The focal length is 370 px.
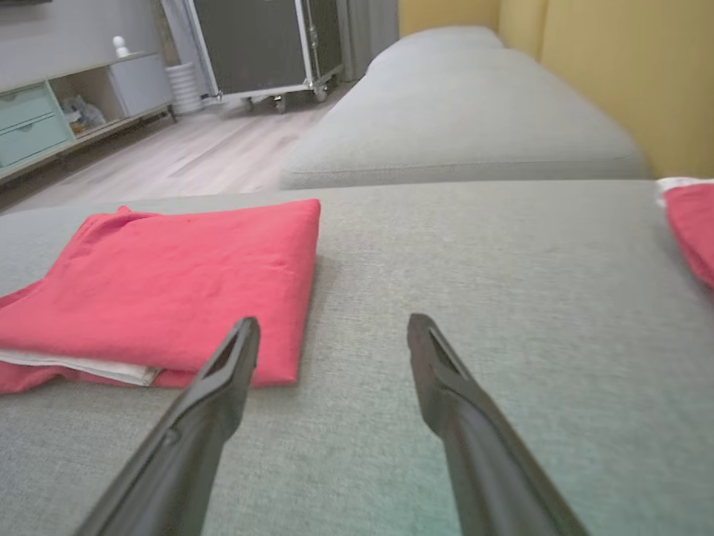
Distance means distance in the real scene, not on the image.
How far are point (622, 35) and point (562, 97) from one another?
0.142 meters

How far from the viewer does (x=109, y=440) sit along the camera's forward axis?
6.31 inches

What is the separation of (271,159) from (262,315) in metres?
1.714

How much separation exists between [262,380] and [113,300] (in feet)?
0.362

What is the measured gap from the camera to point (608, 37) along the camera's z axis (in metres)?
0.739

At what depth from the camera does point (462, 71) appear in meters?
0.888

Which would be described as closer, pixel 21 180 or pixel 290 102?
pixel 21 180

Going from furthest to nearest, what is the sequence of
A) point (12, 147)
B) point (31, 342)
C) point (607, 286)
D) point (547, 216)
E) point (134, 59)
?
point (134, 59)
point (12, 147)
point (547, 216)
point (607, 286)
point (31, 342)

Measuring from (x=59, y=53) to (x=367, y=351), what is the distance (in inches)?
121.21

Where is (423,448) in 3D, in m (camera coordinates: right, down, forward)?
(0.027, 0.074, 0.146)

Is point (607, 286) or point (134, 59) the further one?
point (134, 59)

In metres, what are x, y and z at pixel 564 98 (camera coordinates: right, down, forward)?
(0.359, -0.292, 0.676)

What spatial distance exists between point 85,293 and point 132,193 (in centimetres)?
169.0

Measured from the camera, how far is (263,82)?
2474 mm

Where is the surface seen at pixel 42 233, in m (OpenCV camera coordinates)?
(-0.351, -0.040, 0.380)

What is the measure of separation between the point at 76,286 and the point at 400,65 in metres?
1.128

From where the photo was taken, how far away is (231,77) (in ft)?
8.167

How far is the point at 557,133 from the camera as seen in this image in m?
0.541

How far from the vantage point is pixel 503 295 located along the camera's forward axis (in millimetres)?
216

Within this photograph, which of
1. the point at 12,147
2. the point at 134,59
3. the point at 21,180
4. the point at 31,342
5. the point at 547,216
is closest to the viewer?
the point at 31,342

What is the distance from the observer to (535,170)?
515 millimetres

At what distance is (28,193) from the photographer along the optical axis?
1.834 m
